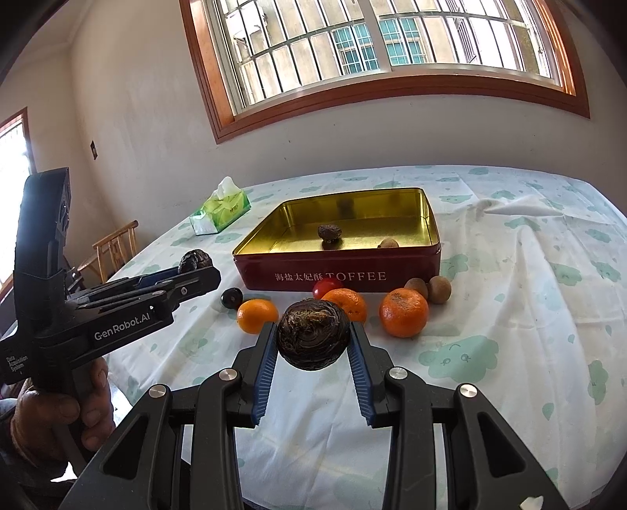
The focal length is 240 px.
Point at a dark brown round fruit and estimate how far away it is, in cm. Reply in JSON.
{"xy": [312, 337], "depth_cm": 10.6}
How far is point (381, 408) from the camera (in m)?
0.062
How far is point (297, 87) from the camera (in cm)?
86.7
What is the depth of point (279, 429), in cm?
14.3
